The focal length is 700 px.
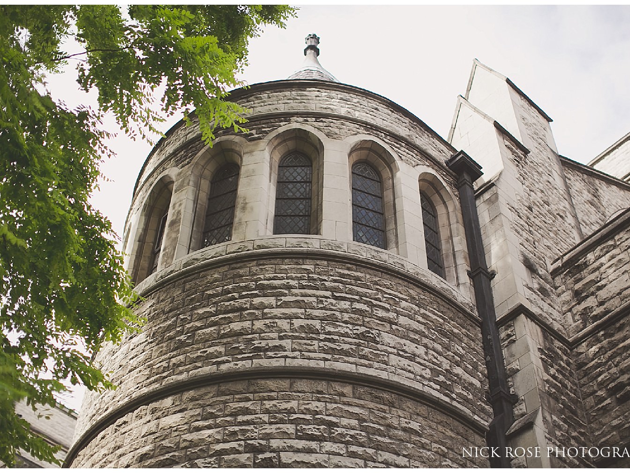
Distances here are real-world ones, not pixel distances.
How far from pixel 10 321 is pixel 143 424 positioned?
2048 mm

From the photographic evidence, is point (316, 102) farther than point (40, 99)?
Yes

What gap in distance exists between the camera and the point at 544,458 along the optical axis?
7034mm

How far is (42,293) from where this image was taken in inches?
222

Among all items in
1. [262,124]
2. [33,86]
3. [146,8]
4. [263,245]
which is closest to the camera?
[33,86]

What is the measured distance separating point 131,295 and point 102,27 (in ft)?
8.30

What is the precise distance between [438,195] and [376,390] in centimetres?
412

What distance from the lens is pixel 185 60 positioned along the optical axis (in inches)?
261

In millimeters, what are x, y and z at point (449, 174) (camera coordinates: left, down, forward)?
(-2032, -945, 10615)

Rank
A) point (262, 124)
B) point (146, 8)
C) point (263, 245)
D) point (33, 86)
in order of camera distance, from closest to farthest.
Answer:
point (33, 86) < point (146, 8) < point (263, 245) < point (262, 124)

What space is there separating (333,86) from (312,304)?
409 cm

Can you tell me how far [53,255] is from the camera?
5.49 metres

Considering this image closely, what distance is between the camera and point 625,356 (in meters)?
8.21

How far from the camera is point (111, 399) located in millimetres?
7720

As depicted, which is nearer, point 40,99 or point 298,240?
point 40,99

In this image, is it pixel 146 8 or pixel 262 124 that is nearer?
pixel 146 8

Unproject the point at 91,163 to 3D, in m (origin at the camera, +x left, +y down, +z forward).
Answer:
(2.09, -0.68, 6.56)

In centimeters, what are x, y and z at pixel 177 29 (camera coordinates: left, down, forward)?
(131, -197, 670)

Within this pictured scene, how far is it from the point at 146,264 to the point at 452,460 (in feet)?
16.4

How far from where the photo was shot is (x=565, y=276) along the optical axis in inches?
392

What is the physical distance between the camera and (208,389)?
6896 millimetres

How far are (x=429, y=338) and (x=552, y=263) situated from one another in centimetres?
341

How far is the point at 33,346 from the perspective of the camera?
17.7 ft
